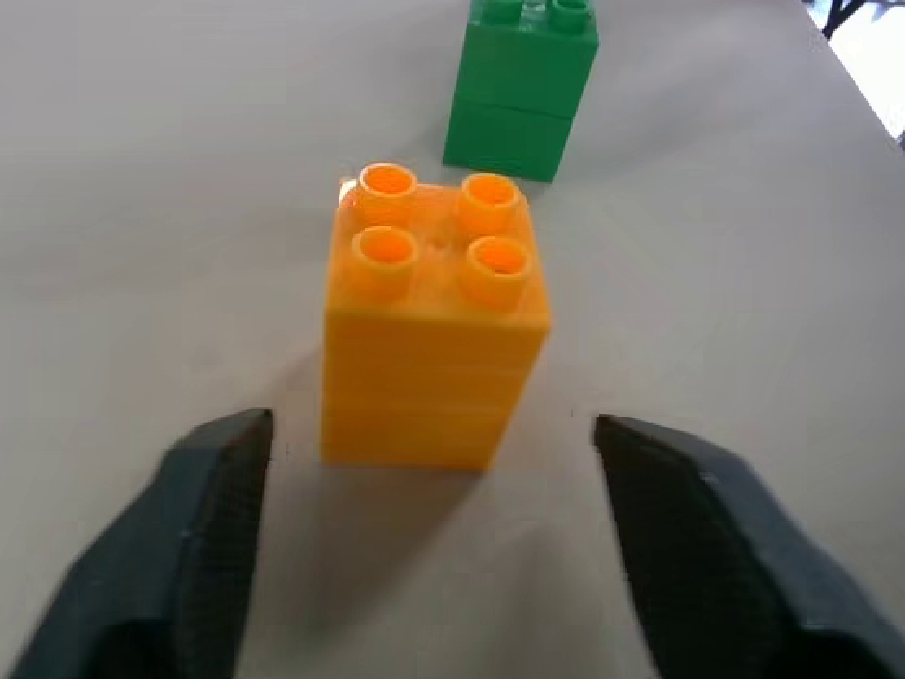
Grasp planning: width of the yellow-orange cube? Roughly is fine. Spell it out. Three centimetres.
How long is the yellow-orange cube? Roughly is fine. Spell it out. Five centimetres.
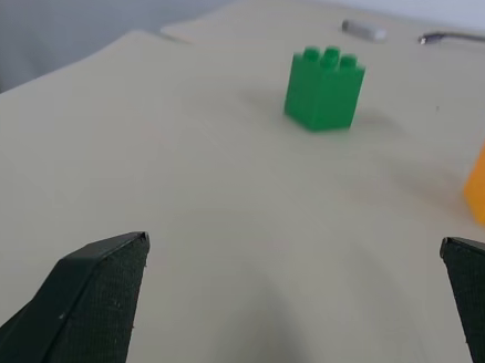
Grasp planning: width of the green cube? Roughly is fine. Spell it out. Five centimetres.
